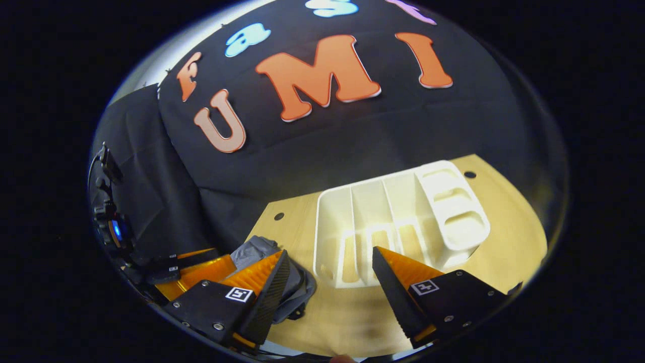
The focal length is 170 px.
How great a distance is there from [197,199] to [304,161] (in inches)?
28.30

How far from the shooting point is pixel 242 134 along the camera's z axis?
55.1cm

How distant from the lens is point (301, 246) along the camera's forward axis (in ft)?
1.653

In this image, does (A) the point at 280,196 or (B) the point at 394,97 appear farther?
(A) the point at 280,196

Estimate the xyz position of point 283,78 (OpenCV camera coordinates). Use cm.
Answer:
(-12.9, -38.8, 39.9)

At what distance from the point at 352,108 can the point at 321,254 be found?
0.475 metres

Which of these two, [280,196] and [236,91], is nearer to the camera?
[236,91]

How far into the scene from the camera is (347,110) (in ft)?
1.508

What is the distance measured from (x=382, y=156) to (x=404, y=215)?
271 millimetres

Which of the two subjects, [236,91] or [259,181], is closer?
[236,91]

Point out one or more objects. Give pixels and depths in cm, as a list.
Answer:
- cream bookshelf (398, 222): 41.7 cm
- black cloth wall (352, 136): 52.2 cm

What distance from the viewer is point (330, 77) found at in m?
0.387

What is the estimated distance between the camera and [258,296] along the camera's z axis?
68mm

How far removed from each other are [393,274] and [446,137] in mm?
630

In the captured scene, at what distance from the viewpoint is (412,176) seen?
331mm

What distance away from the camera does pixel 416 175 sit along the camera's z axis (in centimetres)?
31.6

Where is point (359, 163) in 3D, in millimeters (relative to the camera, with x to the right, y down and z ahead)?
(137, -98, 598)

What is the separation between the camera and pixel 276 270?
0.339ft
